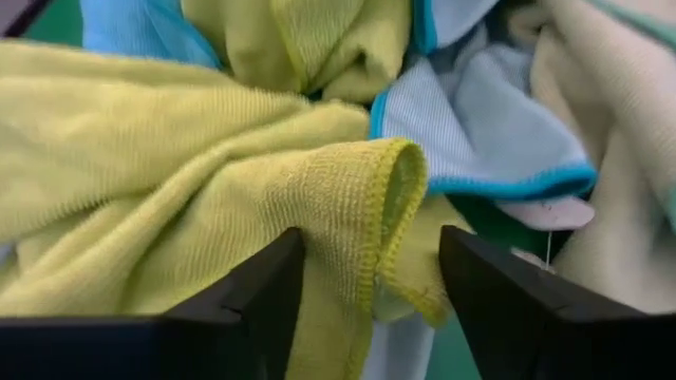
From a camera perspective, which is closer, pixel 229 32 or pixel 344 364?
pixel 344 364

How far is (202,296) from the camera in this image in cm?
6.4

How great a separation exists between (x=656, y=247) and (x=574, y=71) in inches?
3.42

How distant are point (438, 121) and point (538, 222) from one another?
0.203ft

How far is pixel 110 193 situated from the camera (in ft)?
0.42

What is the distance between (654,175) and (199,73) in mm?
201

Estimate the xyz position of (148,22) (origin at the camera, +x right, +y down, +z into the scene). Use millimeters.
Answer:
(-114, -101, 204)

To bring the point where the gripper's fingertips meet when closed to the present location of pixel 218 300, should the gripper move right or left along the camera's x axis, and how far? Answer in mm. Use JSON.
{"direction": "left", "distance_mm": 32}

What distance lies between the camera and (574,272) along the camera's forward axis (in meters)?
0.15

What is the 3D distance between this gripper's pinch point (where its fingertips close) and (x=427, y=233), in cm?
2.2

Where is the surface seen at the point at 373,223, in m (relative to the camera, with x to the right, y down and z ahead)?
(0.009, 0.008, 0.090)

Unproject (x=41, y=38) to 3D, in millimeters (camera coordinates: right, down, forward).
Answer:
(-228, -117, 261)

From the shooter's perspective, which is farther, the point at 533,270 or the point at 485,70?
the point at 485,70

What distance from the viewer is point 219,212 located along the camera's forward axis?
0.12 m

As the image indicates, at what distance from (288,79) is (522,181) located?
0.13 metres

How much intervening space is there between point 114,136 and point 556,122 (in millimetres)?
177

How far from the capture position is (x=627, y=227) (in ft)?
0.47

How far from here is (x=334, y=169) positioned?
0.10 m

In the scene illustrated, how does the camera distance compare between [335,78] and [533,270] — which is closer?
[533,270]

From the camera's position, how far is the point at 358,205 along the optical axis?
9.0 centimetres

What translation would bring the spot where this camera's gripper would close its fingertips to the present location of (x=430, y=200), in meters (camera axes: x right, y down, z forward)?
(0.026, -0.015, 0.026)

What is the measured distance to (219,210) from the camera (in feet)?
0.39

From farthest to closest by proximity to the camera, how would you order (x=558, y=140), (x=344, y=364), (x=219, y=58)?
(x=219, y=58) > (x=558, y=140) > (x=344, y=364)

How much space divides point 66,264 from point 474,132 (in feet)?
0.57

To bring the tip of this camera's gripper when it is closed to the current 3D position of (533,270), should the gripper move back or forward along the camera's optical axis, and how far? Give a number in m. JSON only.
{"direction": "back", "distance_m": 0.035}

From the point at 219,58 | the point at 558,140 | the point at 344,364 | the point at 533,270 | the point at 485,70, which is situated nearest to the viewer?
the point at 533,270

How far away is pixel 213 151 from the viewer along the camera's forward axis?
5.16 inches
